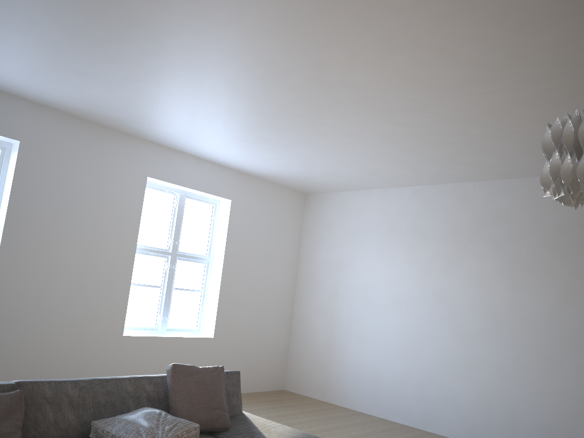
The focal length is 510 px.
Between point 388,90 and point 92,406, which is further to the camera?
point 388,90

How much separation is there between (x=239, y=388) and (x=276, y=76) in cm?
216

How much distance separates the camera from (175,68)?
357cm

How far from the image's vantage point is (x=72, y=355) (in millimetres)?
4897

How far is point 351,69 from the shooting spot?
3.28m

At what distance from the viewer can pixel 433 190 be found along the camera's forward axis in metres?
6.01

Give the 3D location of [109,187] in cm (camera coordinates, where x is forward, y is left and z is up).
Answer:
(519, 187, 41)

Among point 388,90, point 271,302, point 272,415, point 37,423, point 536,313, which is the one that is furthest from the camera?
point 271,302

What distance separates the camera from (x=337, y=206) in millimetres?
6966

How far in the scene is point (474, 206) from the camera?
5.63 m

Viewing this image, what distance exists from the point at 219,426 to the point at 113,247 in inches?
109

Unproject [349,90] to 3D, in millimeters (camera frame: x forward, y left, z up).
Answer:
(3614, -410, 976)

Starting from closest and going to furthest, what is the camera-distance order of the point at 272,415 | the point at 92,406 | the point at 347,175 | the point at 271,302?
the point at 92,406 < the point at 272,415 < the point at 347,175 < the point at 271,302

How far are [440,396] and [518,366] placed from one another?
91 centimetres

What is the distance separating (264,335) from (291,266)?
1040 millimetres

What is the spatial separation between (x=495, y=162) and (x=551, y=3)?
8.74ft

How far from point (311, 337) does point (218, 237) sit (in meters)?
1.87

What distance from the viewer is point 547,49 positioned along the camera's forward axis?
2.79 metres

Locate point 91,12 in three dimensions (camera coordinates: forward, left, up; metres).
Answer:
(2.94, 1.17, 1.25)

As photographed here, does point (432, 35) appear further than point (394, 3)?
Yes

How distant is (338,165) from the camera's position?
5625 mm

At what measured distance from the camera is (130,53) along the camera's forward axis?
3.41 metres

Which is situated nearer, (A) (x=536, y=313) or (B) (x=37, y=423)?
(B) (x=37, y=423)
